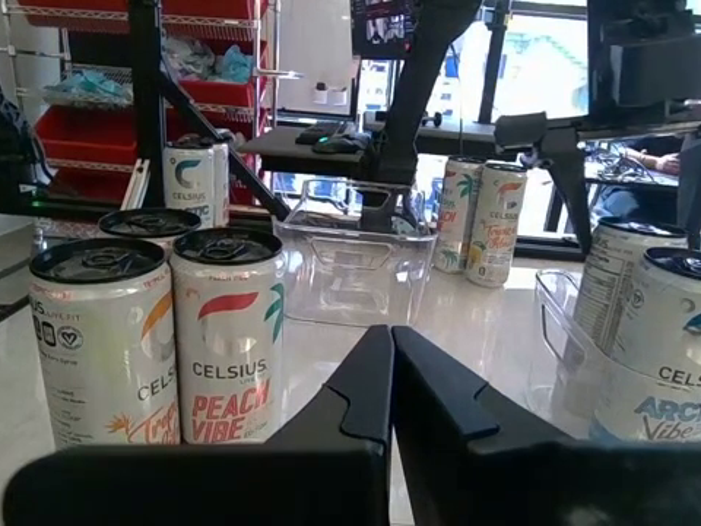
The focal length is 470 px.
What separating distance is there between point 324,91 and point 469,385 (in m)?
3.78

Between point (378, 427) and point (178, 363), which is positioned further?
point (178, 363)

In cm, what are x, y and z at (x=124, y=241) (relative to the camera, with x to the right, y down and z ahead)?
(-11.0, -1.0, 23.0)

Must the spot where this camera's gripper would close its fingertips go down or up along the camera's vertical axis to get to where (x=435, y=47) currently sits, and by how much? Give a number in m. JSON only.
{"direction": "up", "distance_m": 0.277}

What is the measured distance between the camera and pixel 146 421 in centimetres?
22.8

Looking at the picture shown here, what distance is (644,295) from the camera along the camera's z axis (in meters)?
0.25

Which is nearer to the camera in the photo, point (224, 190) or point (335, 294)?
point (335, 294)

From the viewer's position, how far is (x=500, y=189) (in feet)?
2.01

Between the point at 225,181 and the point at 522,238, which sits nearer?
the point at 225,181

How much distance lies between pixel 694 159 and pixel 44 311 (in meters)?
0.38

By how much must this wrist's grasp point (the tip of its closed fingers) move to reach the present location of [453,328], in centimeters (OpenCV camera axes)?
(9.8, 4.9, 39.1)

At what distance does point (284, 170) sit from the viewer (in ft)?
4.76

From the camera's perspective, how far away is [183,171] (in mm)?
568

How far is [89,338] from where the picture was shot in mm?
200

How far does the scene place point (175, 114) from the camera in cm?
81.0

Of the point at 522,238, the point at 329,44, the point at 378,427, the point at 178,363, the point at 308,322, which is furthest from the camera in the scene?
the point at 329,44

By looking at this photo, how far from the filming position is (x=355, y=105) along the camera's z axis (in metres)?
3.63

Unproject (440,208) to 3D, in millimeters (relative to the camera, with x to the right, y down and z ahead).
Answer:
(127, -77, 669)

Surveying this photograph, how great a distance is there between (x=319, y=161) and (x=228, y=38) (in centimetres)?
260.4

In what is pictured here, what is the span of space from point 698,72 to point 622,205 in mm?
3120

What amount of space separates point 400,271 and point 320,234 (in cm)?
8.8

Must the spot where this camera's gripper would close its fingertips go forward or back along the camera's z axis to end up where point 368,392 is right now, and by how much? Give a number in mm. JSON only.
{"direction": "back", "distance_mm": 37}

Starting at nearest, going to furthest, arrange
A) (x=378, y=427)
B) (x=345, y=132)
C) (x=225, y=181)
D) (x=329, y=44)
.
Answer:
(x=378, y=427) < (x=225, y=181) < (x=345, y=132) < (x=329, y=44)

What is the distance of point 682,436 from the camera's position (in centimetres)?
27.0

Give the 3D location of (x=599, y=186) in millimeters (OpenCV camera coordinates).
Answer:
(1619, -499, 3067)

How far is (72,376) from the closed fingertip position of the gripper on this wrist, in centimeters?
16.7

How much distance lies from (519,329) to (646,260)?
0.27 meters
